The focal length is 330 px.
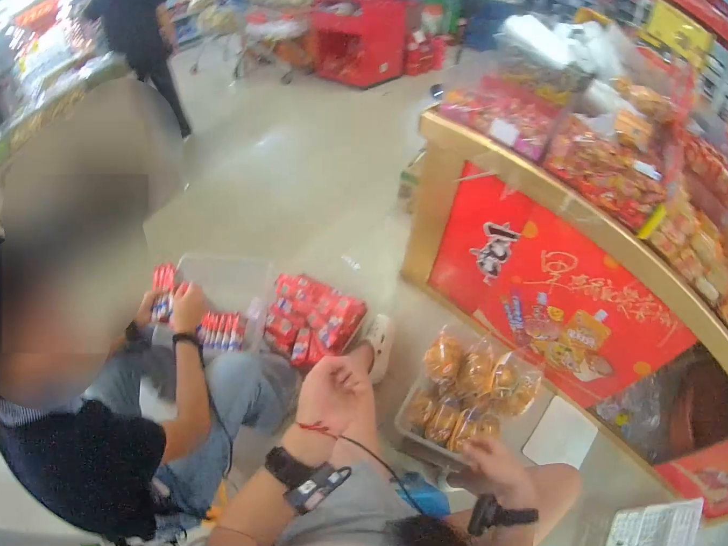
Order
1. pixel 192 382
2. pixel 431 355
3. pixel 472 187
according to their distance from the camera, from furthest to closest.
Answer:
1. pixel 472 187
2. pixel 431 355
3. pixel 192 382

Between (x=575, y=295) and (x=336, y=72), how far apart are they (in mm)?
2617

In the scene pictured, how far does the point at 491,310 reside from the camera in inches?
43.02

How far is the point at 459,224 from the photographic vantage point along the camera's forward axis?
0.992 metres

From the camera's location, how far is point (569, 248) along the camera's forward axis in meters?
0.727

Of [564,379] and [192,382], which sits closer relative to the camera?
[192,382]

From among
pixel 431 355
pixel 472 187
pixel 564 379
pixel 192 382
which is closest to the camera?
pixel 192 382

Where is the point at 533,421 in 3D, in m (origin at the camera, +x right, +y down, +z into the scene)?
(0.637, 0.556, 1.028)

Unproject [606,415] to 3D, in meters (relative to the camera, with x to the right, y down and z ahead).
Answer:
(0.963, 0.562, 0.951)

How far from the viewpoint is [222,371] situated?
0.572 metres

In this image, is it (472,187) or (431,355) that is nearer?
(431,355)

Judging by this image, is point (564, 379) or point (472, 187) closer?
point (472, 187)

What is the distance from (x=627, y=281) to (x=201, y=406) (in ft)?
3.317

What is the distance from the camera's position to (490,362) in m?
0.729

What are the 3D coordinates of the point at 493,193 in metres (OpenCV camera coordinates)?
(0.342, -0.207, 0.806)

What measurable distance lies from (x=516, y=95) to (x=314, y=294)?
92.0 cm

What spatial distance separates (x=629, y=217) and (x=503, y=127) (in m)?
0.378

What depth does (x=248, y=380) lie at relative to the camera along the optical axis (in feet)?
1.997

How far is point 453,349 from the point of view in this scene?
72.6cm

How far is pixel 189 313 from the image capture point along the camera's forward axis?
2.036ft

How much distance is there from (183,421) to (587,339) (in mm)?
1087

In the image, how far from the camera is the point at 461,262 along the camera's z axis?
3.559 ft

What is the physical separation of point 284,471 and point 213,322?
642mm
